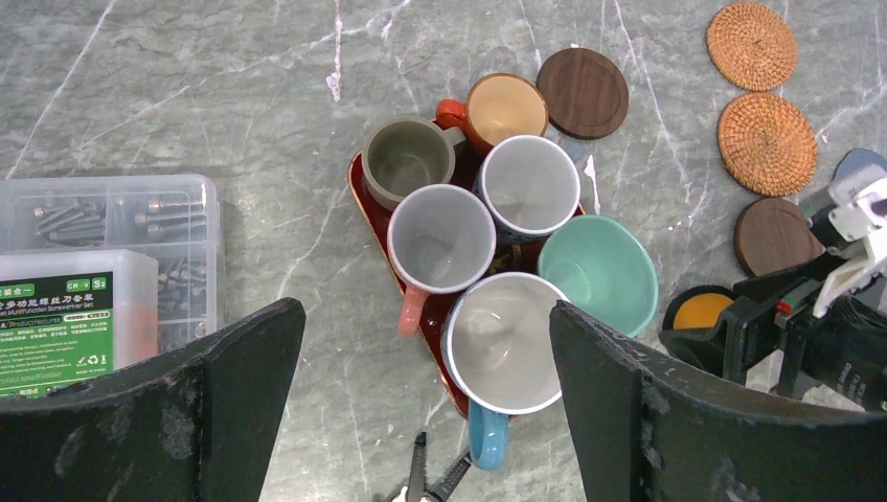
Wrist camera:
What is the projected distance from the fingertips to the green label at (57, 324) along the approach direction? [inches] Use a full sentence.
=> The approach depth from the fingertips to the green label at (57, 324) is about 1.7 in.
Along the gripper's pointing direction, how far is the fingertip plane from the dark brown coaster at (581, 81)? [inches] Use a full sentence.
=> Measured along the approach axis, the fingertips are short of the dark brown coaster at (581, 81) by 12.1 in.
Would the gripper have to move left or right to meet the dark brown coaster at (581, 81)? Use a full sentence.
=> With the gripper as reference, the dark brown coaster at (581, 81) sits to the right.
What is the separation between the fingertips and the red tray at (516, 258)? [inches] Tell me briefly.
=> The red tray sits 9.5 in from the gripper's fingertips.
For alignment with the green label at (57, 324), would you move the gripper left or right? Use a full sentence.
=> With the gripper as reference, the green label at (57, 324) sits to the left.
